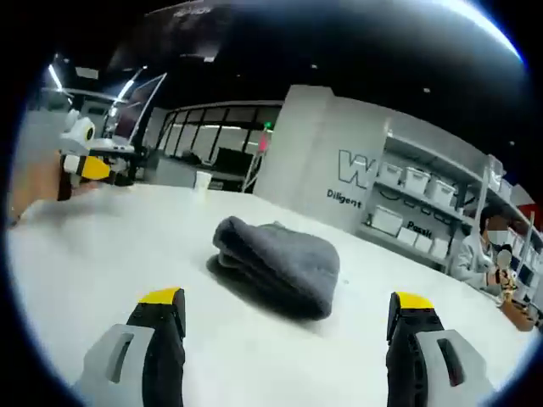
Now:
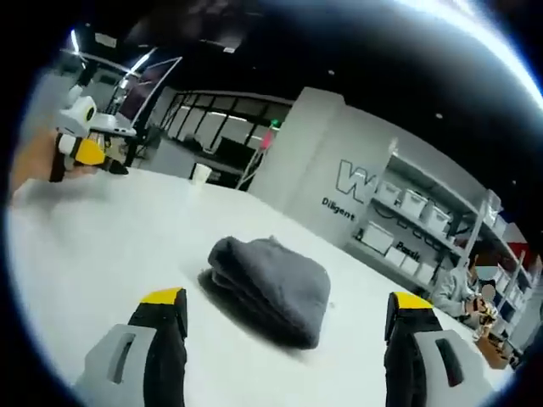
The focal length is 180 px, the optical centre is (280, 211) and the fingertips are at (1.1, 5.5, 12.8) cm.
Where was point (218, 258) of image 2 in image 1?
[222, 238]
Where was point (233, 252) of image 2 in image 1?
[236, 231]
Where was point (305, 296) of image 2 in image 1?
[313, 267]
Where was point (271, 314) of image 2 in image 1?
[278, 284]
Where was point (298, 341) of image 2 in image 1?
[308, 310]
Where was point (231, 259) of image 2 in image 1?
[234, 237]
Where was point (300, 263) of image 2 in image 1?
[306, 240]
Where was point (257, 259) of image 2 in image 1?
[260, 236]
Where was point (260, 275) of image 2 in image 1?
[264, 248]
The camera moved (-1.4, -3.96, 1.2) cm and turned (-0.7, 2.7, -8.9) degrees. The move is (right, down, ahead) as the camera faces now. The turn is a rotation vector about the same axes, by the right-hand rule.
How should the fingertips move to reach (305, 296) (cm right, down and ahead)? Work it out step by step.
Same point in image 1: (313, 267)
Lens distortion: too large to triangulate
Depth by eye ≈ 22.6 cm
Right of the camera ≈ 3.3 cm
Down from the camera ≈ 11.6 cm
Offset = (right, down, depth) - fingertips = (3.3, 11.6, 22.6) - (1.1, 5.5, 12.8) = (2.2, 6.1, 9.8) cm
Between the fingers? no
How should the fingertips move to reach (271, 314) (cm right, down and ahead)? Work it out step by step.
Same point in image 1: (278, 284)
Lens distortion: too large to triangulate
Depth by eye ≈ 19.2 cm
Right of the camera ≈ -1.2 cm
Down from the camera ≈ 12.4 cm
Offset = (right, down, depth) - fingertips = (-1.2, 12.4, 19.2) - (1.1, 5.5, 12.8) = (-2.3, 6.9, 6.4) cm
Between the fingers? no
